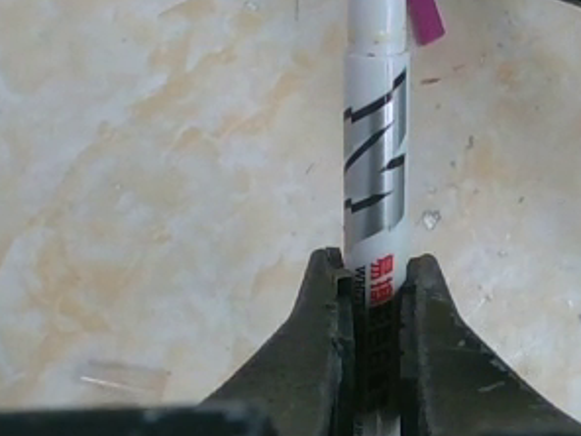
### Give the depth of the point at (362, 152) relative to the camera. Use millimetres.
Depth: 112 mm.

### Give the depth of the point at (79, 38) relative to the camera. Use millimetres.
Depth: 342 mm.

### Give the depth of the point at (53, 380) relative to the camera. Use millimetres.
Depth: 324 mm.

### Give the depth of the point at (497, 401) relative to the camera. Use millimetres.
Depth: 79 mm.

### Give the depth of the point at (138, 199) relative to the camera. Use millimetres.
Depth: 338 mm.

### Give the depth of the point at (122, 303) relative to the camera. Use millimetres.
Depth: 332 mm.

